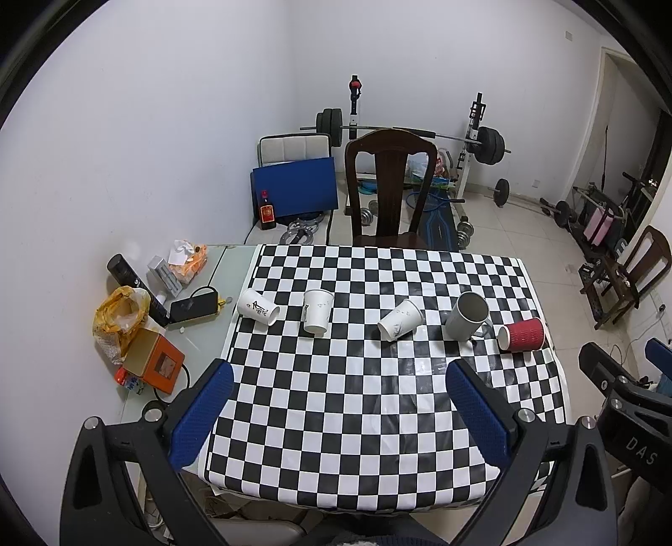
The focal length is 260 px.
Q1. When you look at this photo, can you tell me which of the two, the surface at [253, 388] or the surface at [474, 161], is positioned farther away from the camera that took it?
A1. the surface at [474, 161]

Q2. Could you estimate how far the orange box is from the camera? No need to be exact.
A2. about 44 cm

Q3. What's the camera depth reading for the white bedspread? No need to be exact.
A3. not in view

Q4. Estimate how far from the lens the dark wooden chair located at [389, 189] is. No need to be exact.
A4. about 108 cm

